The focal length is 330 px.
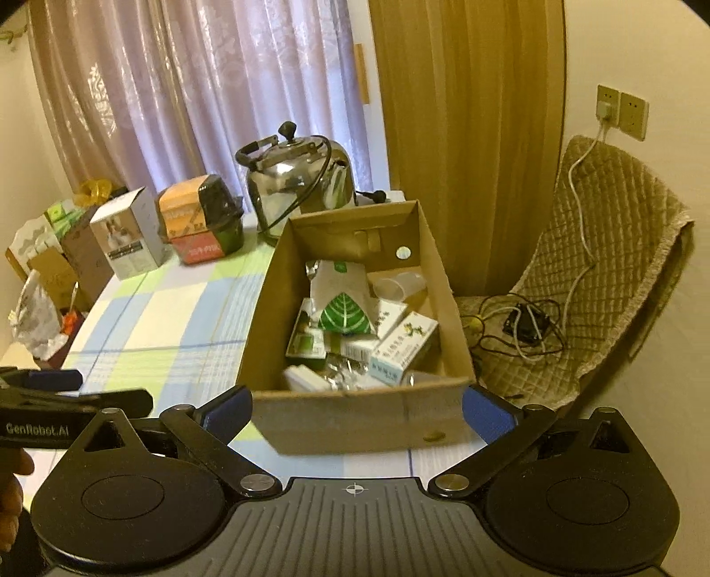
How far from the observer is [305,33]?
1097 millimetres

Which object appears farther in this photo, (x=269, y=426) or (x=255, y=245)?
(x=255, y=245)

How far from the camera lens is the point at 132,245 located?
65.9 cm

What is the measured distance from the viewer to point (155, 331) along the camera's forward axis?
55.8 centimetres

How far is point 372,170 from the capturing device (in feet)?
5.069

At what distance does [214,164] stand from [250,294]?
1263mm

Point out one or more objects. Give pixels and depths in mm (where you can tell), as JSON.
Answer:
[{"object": "quilted chair", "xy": [608, 275], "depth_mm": 550}, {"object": "green leaf", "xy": [341, 306], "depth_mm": 416}, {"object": "clear plastic cup", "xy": [399, 284]}, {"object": "open cardboard box", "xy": [355, 420], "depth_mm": 294}]

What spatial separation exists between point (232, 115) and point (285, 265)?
1324 millimetres

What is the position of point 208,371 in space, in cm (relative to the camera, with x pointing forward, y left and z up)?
(47.2, 22.4, -9.7)

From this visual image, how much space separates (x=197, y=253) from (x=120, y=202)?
0.852 ft

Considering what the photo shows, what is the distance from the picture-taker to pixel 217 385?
0.450 meters

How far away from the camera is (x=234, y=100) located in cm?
129.6

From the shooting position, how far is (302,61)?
3.942 feet

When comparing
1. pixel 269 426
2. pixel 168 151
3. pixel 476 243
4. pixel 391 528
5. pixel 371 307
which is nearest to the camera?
pixel 391 528

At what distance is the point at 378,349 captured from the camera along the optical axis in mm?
356

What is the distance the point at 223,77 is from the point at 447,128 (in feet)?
3.854

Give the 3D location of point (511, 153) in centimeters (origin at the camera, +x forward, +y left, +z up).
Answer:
(74.7, -42.0, 41.2)

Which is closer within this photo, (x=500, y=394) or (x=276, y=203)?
(x=276, y=203)
